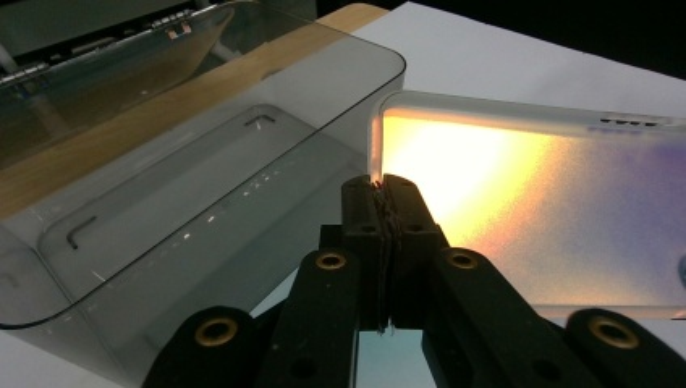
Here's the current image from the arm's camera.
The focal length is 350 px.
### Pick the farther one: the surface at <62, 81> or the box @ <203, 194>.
The box @ <203, 194>

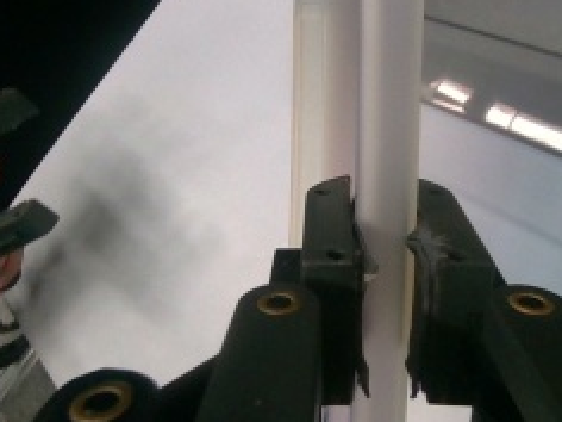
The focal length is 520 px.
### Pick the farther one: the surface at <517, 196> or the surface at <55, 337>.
The surface at <55, 337>

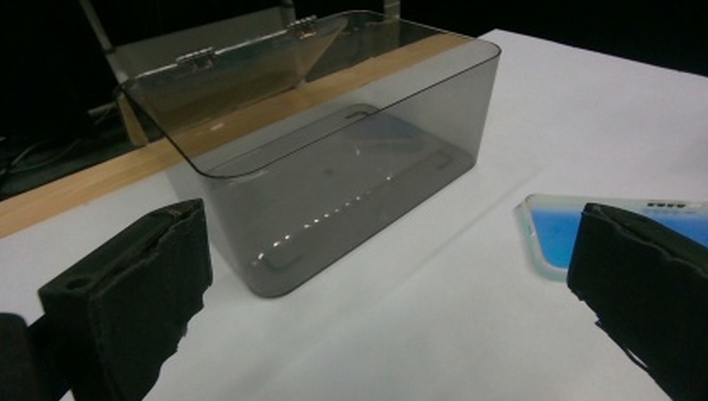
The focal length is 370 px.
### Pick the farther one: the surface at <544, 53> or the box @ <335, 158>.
The surface at <544, 53>

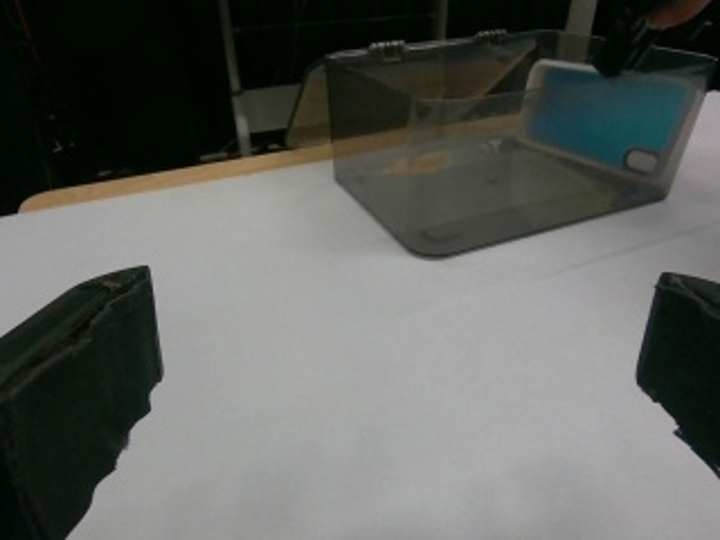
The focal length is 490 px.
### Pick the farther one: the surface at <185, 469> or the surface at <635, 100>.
The surface at <635, 100>

